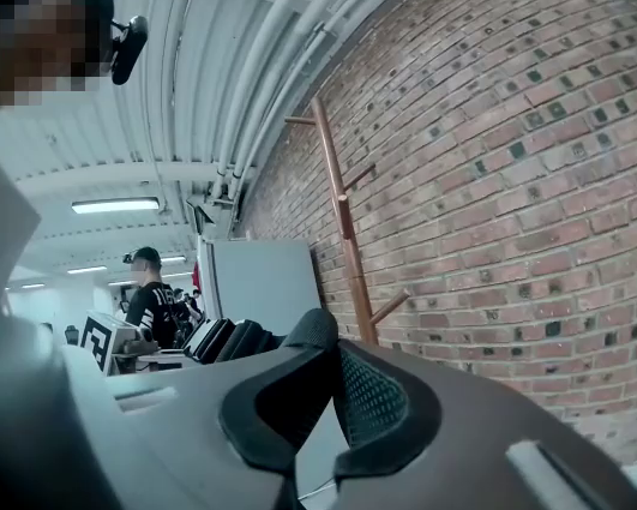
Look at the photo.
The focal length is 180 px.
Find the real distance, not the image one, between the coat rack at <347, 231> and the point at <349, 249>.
around 0.04 metres
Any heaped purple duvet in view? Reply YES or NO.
NO
